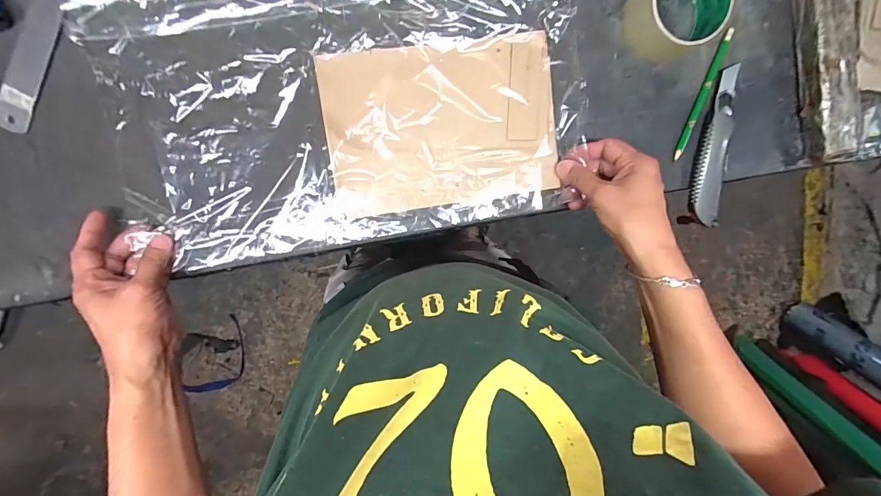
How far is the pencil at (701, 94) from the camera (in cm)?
42.2
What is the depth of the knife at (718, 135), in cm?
42.8
